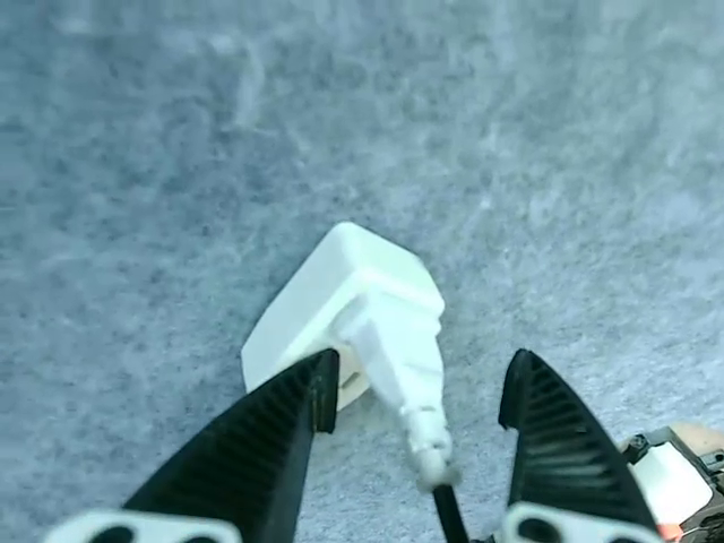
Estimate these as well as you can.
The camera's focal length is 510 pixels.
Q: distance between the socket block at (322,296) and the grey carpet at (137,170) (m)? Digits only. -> 0.046
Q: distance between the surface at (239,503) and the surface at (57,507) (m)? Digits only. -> 0.115
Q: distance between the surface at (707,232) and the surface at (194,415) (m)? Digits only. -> 0.156
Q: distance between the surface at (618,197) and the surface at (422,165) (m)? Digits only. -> 0.056
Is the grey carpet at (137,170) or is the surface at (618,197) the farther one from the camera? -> surface at (618,197)
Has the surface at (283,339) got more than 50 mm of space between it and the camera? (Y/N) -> Y
